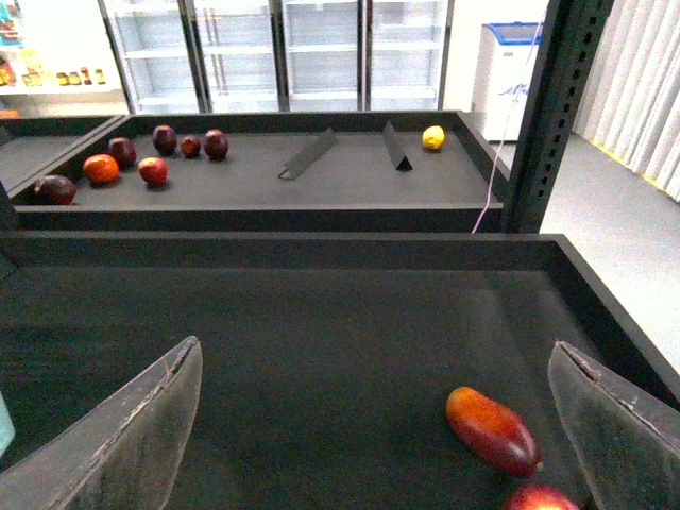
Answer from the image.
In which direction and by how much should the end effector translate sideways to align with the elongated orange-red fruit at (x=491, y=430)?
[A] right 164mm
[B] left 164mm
[A] right 164mm

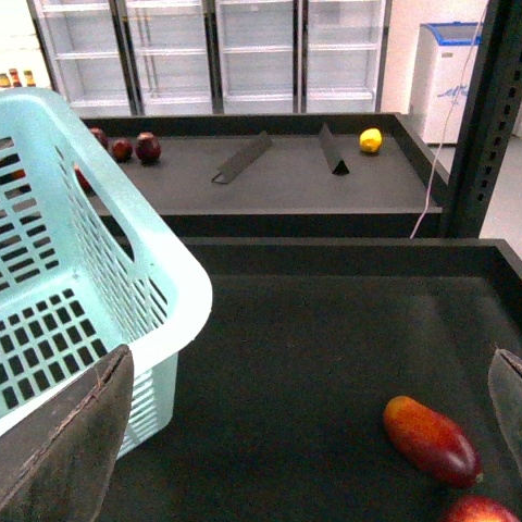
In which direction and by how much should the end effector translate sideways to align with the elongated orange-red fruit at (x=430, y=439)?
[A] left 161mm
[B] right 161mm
[B] right 161mm

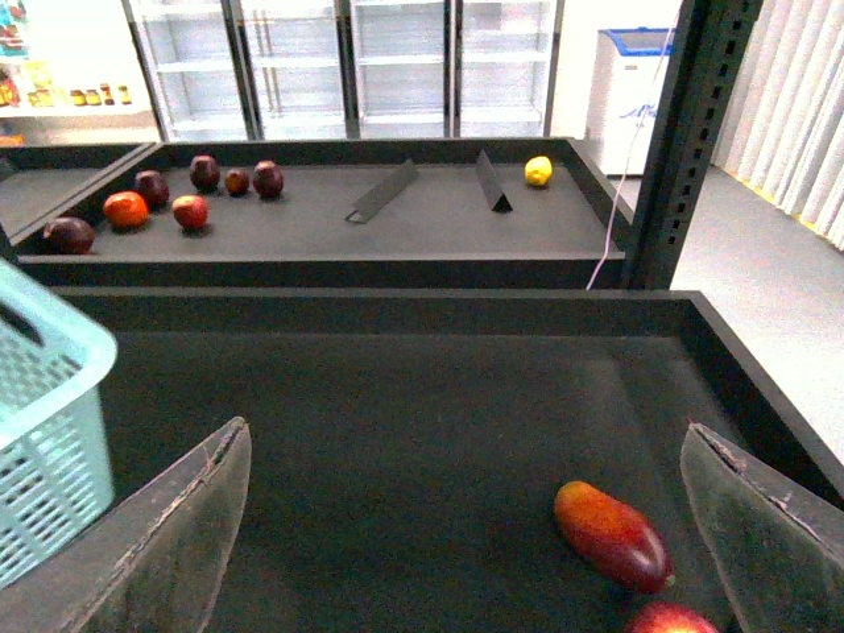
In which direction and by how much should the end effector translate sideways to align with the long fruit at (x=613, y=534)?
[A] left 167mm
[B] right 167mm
[B] right 167mm

